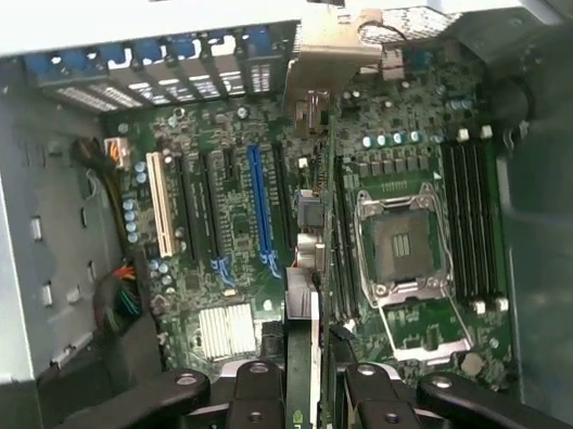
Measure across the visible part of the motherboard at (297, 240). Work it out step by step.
Actual size ~ 30.4 cm
Edges: (148, 262), (499, 212)
Apparent size = sqrt((499 - 148)**2 + (262 - 212)**2) = 355 px
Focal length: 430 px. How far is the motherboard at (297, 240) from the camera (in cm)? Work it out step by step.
Depth = focal length * actual size / apparent size = 430 * 30.4 / 355 = 36.8 cm
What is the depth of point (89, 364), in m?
0.244
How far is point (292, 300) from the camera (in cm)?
14.3
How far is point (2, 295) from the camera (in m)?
0.216
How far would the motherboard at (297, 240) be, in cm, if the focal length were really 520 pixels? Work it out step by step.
Depth = focal length * actual size / apparent size = 520 * 30.4 / 355 = 44.5 cm
